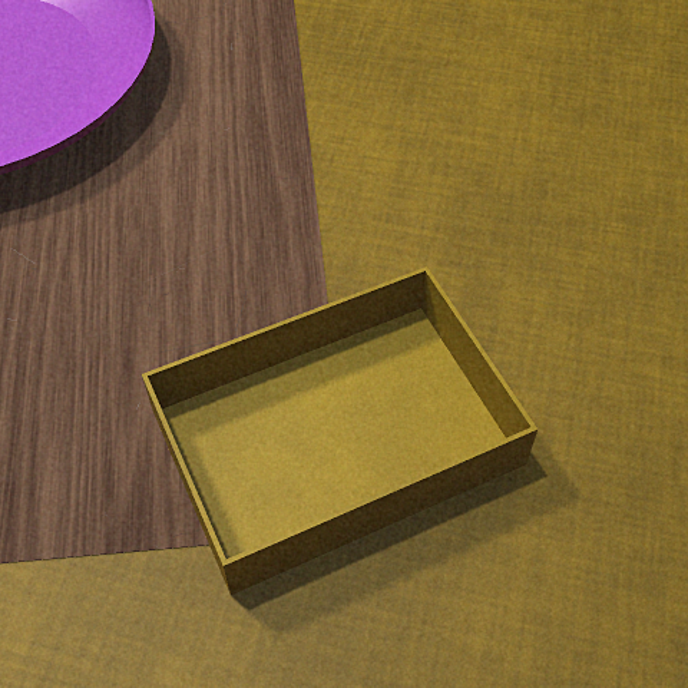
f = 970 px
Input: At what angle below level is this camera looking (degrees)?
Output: 55°
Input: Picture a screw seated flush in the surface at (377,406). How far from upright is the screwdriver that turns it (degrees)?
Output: 0°
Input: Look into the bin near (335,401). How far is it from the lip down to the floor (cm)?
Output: 3 centimetres
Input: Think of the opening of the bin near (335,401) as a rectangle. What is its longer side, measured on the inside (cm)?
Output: 12 centimetres
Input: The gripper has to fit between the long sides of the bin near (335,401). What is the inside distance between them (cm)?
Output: 8 centimetres
